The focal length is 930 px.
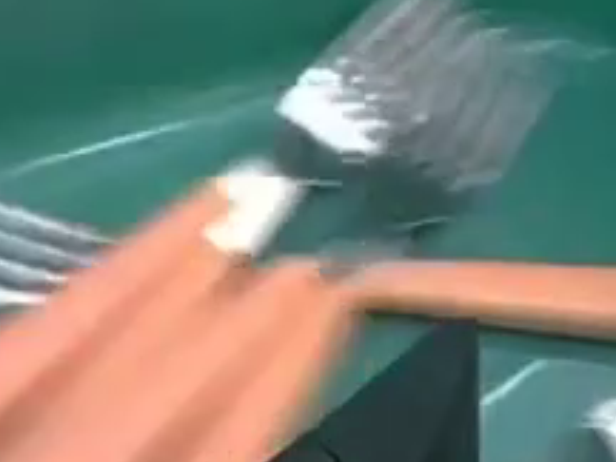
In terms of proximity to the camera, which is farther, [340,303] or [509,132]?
[509,132]

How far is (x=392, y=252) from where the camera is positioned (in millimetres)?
231

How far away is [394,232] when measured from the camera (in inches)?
9.31

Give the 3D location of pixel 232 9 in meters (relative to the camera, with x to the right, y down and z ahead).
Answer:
(-0.018, -0.057, 0.246)

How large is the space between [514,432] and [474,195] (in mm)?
66

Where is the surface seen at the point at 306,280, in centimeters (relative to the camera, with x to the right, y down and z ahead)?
(0.1, 1.1, 22.0)

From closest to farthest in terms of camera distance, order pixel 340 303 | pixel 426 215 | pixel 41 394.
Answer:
1. pixel 41 394
2. pixel 340 303
3. pixel 426 215

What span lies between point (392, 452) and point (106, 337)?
0.140 meters

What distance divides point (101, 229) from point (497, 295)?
9.4cm

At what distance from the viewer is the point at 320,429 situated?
78 millimetres

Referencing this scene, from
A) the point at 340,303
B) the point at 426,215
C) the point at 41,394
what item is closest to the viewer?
the point at 41,394

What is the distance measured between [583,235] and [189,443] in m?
0.111

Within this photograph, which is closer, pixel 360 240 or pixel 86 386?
pixel 86 386

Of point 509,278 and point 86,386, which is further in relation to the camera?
point 509,278

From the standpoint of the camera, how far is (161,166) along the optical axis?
243mm

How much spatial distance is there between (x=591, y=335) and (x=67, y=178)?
0.433ft

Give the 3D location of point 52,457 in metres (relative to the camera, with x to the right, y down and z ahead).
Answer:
(-0.046, 0.042, 0.187)

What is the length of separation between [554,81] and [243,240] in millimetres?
107

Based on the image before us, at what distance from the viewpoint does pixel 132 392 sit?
197 millimetres

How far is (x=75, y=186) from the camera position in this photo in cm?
23.8

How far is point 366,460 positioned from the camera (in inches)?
2.81

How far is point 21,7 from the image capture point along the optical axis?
0.220 meters

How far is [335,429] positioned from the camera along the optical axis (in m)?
0.077
